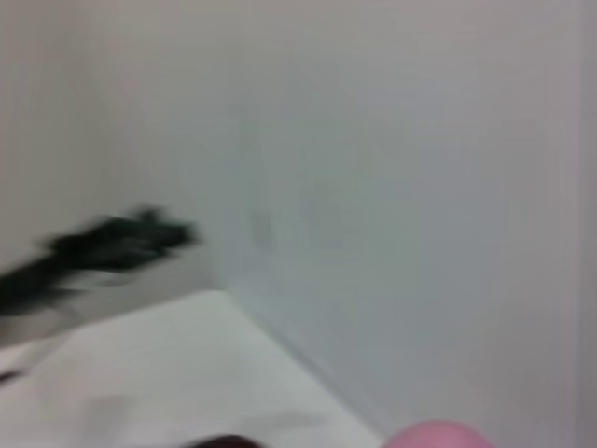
### Give me the range from the camera to the spot at <432, 23>. [centimetres]
32 cm.

### The spot at <373, 158> to the spot at <18, 14>, how far in centimetres?
67 cm.

### I wonder if the spot at <389, 276> is further away from the camera than the spot at <18, 14>. Answer yes or no.
No.

### Need depth of the spot at <435, 61> from the camera. [centimetres]
33 cm.

### Quick one: depth of the spot at <392, 315> in centimetres?
44 cm.

